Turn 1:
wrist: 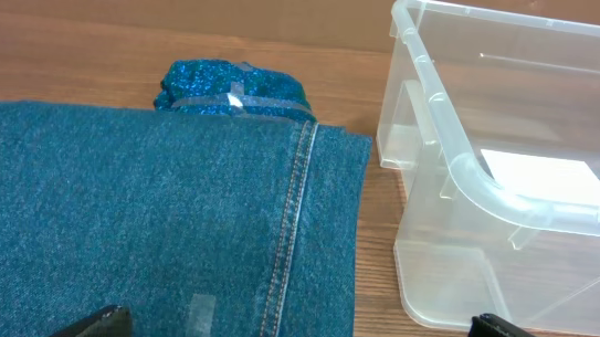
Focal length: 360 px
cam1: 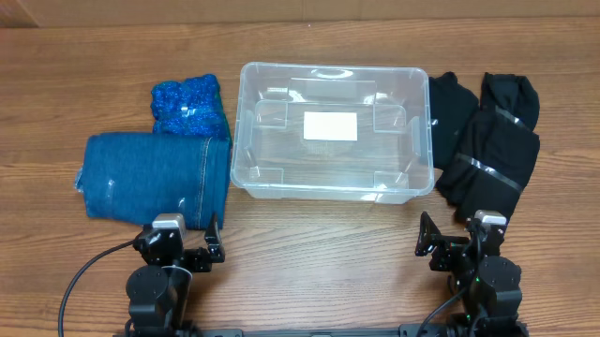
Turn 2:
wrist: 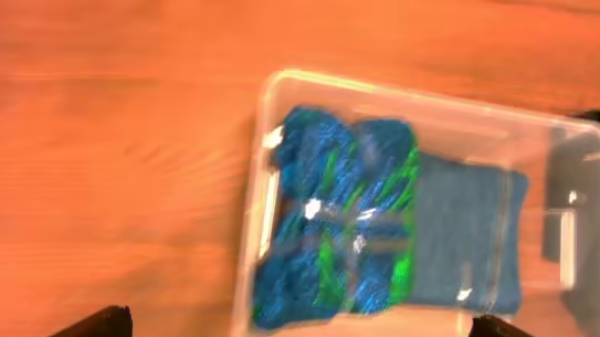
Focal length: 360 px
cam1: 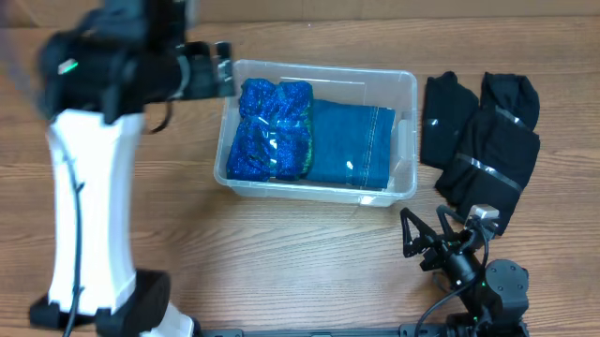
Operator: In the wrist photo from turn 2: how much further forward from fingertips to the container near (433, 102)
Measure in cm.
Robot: 30.8
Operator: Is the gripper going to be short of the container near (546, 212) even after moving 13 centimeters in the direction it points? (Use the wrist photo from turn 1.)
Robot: No
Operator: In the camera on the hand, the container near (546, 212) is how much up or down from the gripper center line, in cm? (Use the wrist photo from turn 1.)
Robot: up by 0.4
